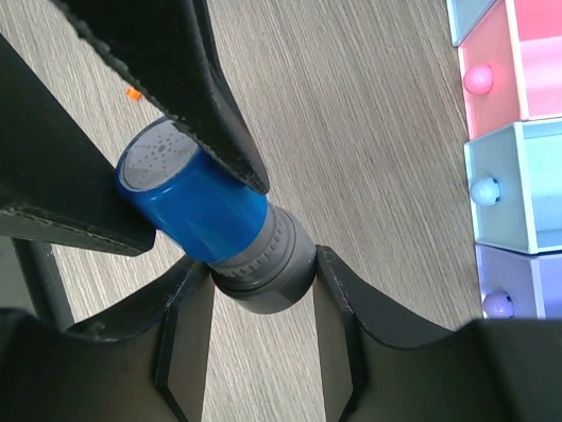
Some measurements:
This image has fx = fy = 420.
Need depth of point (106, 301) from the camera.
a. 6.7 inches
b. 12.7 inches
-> b
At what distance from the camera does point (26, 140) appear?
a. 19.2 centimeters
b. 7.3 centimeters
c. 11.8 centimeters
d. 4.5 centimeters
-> b
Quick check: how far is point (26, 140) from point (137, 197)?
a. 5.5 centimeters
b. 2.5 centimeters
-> b
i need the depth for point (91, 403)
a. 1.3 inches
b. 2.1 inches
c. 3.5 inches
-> b
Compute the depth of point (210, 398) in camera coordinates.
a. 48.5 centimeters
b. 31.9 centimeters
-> b
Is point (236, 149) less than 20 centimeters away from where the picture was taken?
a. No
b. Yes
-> b
